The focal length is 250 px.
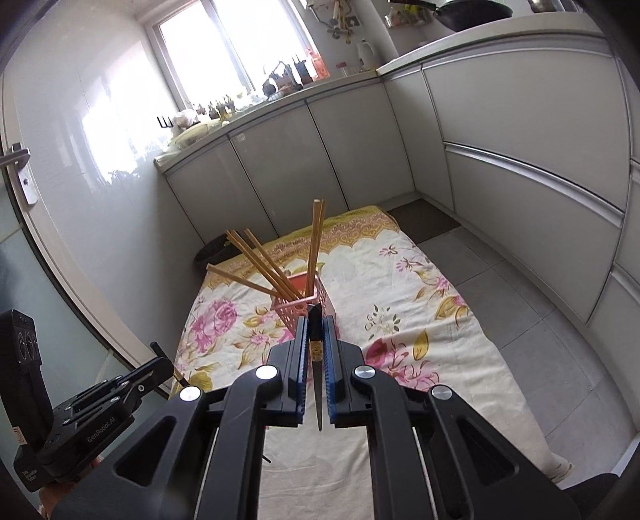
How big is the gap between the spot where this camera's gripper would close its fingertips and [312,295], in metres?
0.268

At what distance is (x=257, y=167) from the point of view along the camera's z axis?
1118 mm

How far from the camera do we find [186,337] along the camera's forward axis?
1.832ft

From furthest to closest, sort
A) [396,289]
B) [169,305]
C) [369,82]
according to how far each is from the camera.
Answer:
[369,82], [169,305], [396,289]

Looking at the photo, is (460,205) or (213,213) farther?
(213,213)

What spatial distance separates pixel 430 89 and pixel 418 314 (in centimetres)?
80.4

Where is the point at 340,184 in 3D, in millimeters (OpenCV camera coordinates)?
(126, -412, 1217)

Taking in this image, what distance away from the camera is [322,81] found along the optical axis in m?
1.337

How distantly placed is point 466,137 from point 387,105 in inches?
21.94

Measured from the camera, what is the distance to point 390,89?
3.031ft

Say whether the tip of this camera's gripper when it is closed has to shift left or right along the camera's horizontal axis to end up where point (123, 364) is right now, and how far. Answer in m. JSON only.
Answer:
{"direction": "left", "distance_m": 0.461}

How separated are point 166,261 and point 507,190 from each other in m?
1.265

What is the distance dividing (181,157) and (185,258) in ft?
1.662

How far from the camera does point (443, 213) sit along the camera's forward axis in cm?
114.9

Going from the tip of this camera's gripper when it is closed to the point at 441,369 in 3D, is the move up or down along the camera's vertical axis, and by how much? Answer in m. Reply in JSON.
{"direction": "down", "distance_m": 0.105}

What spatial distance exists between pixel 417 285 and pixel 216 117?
169.9 centimetres

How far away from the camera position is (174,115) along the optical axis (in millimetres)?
1295

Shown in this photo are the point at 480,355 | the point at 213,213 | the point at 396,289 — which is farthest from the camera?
the point at 213,213

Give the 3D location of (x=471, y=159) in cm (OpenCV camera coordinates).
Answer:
(52.4, -35.5, 65.5)

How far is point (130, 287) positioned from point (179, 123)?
1.296 metres

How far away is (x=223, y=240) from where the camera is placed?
1225 millimetres

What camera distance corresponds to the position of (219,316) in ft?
1.912

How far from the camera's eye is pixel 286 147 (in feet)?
3.561

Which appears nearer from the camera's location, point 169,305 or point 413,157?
point 169,305

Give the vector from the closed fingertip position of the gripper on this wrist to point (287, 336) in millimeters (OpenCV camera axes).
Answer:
(-55, 100, 324)

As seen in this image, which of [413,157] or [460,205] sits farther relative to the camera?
[413,157]

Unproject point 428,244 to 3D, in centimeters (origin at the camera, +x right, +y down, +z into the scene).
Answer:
(49.2, -8.9, 99.6)
